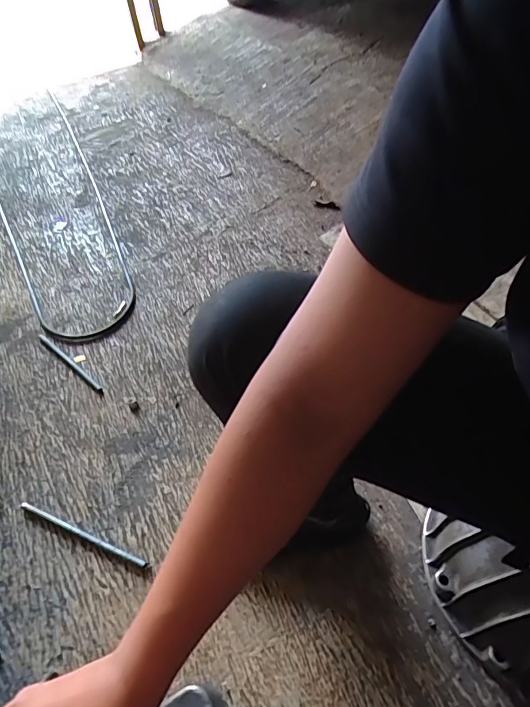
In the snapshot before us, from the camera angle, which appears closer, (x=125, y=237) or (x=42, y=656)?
(x=42, y=656)

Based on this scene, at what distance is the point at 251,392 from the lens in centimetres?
28.9

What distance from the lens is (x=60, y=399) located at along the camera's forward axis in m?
0.906

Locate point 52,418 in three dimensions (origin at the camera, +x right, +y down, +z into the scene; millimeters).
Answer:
(-420, 127, 878)

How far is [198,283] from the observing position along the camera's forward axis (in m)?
1.097

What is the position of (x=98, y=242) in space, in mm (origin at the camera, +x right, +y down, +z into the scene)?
(-476, -316, 1272)

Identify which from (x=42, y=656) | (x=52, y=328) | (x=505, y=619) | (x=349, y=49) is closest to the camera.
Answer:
(x=505, y=619)

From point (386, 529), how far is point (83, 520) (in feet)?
1.610

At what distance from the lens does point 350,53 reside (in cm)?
173.6

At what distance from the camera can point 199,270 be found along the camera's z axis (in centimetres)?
113.8

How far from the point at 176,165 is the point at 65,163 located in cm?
45.9

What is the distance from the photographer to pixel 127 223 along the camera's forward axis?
1.312 metres

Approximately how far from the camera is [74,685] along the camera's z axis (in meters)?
0.300

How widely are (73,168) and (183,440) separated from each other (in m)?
1.270

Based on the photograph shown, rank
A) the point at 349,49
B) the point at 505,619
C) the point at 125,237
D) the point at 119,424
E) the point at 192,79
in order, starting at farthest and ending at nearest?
1. the point at 192,79
2. the point at 349,49
3. the point at 125,237
4. the point at 119,424
5. the point at 505,619

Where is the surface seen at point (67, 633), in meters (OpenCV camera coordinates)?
(-0.282, 0.400, 0.636)

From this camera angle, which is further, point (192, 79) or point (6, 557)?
point (192, 79)

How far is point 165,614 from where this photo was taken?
296 mm

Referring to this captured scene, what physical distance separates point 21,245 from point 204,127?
32.52 inches

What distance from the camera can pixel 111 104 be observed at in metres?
2.082

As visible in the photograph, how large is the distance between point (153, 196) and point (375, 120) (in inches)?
29.48

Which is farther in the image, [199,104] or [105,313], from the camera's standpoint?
[199,104]

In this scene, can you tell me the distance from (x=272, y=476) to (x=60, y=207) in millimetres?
1435
